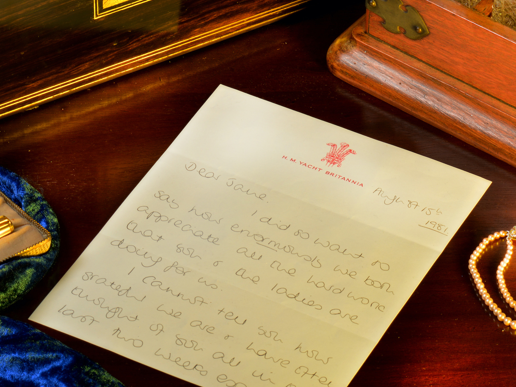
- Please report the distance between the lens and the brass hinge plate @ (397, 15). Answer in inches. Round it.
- around 28 in
